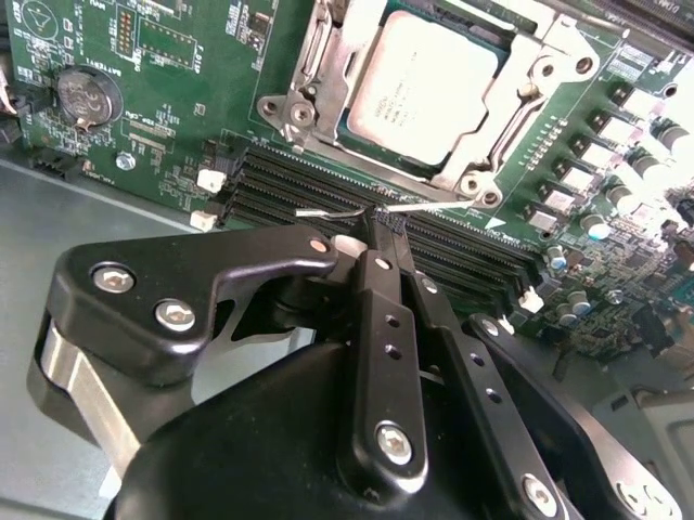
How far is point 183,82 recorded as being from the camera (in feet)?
0.52

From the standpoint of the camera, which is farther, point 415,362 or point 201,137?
point 201,137

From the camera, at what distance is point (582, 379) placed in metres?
0.22

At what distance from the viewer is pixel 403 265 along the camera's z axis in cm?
13.4

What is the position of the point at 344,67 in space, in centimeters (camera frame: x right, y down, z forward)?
(0.0, -6.3, 14.3)

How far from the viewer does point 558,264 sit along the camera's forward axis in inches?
7.22

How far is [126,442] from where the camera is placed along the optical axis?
0.06 meters

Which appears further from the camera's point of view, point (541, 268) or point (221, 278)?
point (541, 268)

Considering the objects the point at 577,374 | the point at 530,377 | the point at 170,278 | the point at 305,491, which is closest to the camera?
the point at 305,491

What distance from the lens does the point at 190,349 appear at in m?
0.07

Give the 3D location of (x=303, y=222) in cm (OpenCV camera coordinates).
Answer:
(-1.9, -1.5, 19.1)

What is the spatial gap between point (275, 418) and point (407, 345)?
33 millimetres

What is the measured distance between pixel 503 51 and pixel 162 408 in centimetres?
13.8

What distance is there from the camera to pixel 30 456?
0.11 metres

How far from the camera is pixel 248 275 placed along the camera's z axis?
0.311ft

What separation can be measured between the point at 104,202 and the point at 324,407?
0.16 meters

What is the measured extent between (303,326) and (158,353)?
2.02 inches

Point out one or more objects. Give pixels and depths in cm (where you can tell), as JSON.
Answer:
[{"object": "thin silver wire lever", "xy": [435, 205]}, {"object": "small flat square cpu", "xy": [433, 89], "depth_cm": 14.3}, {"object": "green circuit board", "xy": [172, 66], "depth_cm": 15.5}, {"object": "thin silver-grey metal cpu cover", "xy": [525, 82], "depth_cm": 14.3}, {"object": "silver coin cell battery", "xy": [87, 95], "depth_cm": 15.9}]
